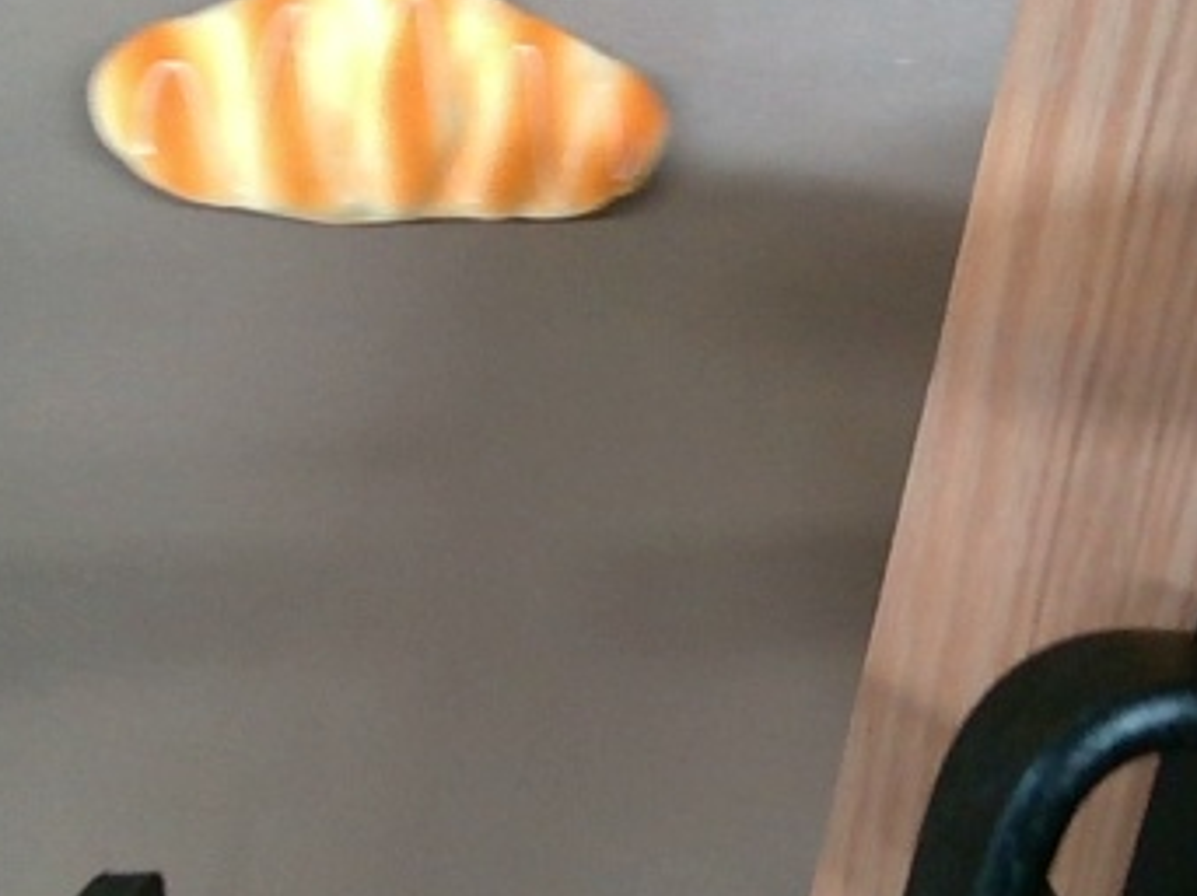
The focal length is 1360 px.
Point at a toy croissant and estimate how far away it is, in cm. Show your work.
Pixel: (379, 96)
Endpoints: (89, 91), (659, 91)
Size in pixels = 659 − 89 = 570 px
Physical size ≈ 13.4 cm
Distance from the camera = focal length × physical size / size in pixels = 1360 × 13.4 / 570 = 32.0 cm
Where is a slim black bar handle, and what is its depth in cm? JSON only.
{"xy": [1023, 883], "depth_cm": 12.6}
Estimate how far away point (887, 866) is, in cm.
20.2
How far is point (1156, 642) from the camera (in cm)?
13.6
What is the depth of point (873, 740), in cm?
20.6
